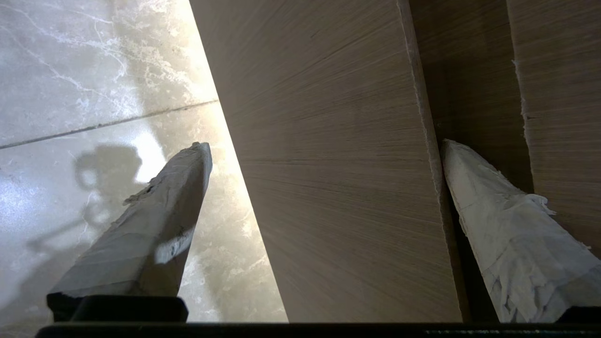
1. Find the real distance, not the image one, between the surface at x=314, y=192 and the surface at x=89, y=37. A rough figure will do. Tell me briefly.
I get 45 cm.
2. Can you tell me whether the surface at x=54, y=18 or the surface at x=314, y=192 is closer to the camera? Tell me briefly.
The surface at x=314, y=192 is closer.
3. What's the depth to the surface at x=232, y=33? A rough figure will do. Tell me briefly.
Maybe 25 cm.
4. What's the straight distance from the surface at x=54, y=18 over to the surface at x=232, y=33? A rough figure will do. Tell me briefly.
About 36 cm, straight-line.
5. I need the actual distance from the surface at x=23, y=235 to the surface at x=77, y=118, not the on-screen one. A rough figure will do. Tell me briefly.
About 18 cm apart.
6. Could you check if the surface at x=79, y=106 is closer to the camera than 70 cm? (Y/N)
Y
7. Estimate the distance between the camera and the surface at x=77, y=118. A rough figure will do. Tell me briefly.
Roughly 44 cm from the viewpoint.
